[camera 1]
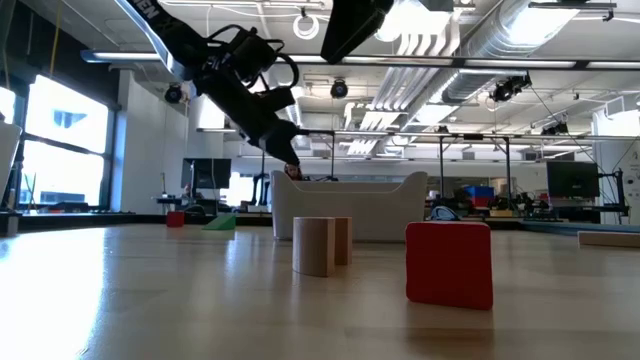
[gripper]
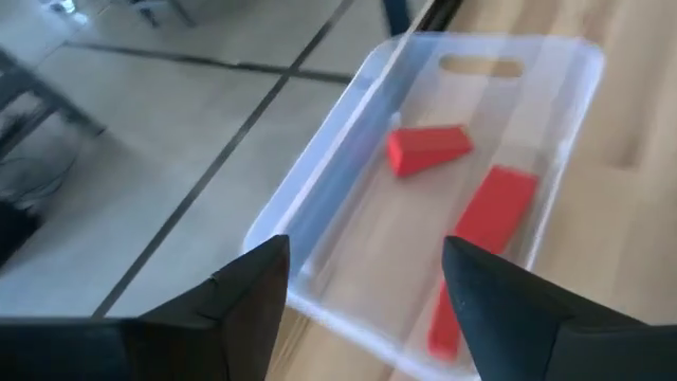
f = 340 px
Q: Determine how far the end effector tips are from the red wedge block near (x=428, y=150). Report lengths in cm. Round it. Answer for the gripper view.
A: 17 cm.
